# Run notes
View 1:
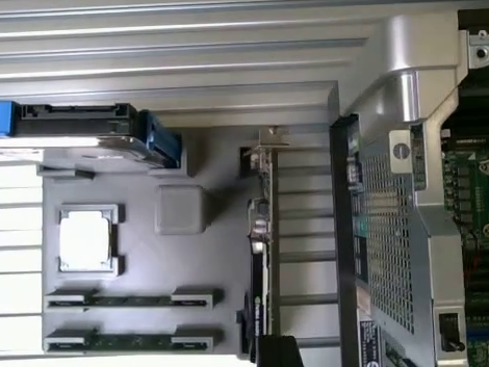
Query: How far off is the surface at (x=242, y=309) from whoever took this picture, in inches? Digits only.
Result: 14.4
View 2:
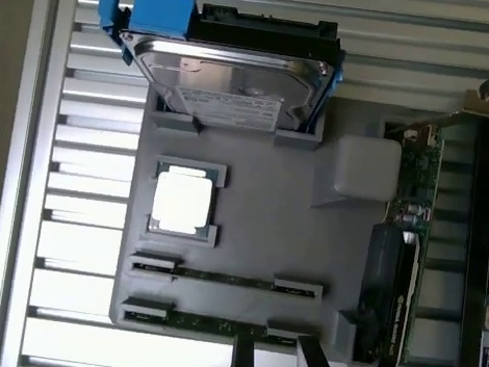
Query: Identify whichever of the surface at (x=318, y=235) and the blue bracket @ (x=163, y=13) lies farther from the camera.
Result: surface at (x=318, y=235)
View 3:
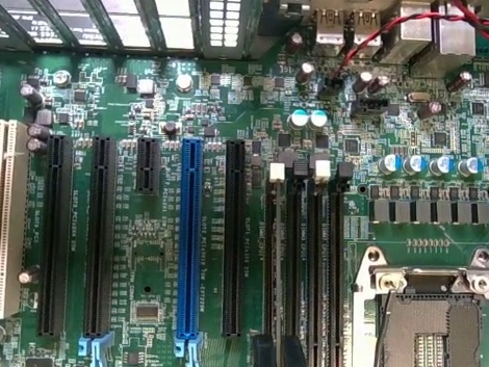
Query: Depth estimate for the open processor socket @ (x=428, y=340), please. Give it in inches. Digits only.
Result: 7.6
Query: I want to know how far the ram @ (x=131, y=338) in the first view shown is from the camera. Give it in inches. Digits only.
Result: 14.2
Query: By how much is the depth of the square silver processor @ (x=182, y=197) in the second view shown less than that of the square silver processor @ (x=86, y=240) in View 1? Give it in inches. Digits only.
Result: 1.9
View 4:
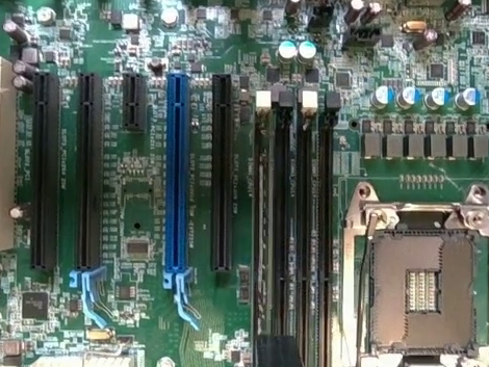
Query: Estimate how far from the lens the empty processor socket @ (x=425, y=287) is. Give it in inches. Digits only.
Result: 7.6
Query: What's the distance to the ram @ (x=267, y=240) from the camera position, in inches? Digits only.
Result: 7.5
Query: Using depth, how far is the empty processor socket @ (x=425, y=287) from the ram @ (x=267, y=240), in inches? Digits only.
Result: 3.1
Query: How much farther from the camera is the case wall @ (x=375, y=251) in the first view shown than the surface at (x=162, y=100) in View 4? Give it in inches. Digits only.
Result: 4.1
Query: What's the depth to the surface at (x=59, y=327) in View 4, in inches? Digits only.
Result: 7.5
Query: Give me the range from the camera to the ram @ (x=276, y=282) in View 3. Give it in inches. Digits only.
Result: 7.6
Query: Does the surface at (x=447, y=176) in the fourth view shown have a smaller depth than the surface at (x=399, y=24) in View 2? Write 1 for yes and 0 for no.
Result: 1
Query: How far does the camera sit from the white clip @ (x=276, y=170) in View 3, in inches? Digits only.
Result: 7.3
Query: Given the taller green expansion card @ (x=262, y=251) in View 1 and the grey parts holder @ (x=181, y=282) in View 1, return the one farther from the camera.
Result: grey parts holder
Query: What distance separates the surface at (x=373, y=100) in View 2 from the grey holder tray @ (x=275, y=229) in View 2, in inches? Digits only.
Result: 5.2
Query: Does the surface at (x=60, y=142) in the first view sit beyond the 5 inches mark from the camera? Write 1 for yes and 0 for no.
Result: 1
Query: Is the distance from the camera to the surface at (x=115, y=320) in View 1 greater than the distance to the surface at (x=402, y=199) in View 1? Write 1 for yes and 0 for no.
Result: 1
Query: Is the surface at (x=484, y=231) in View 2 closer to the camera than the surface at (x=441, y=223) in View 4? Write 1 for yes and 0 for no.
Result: 0
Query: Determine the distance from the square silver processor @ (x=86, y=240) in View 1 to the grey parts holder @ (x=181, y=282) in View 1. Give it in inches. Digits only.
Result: 3.6
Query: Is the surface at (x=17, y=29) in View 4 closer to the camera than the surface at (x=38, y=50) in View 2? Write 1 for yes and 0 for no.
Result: 1
